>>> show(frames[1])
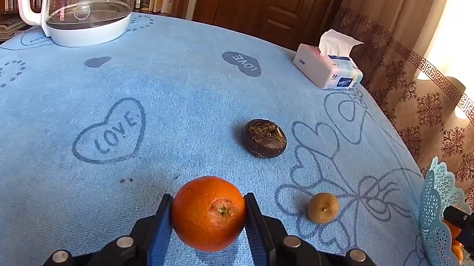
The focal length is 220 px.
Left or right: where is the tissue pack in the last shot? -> Right
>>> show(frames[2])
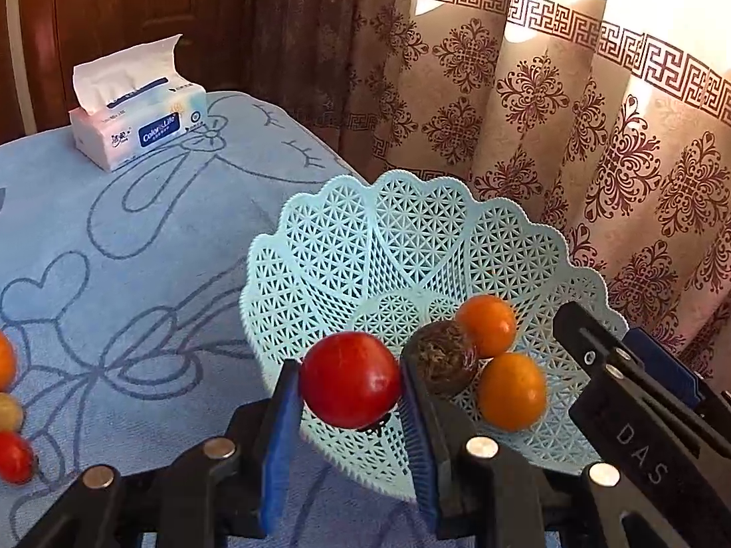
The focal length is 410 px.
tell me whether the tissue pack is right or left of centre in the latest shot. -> Left
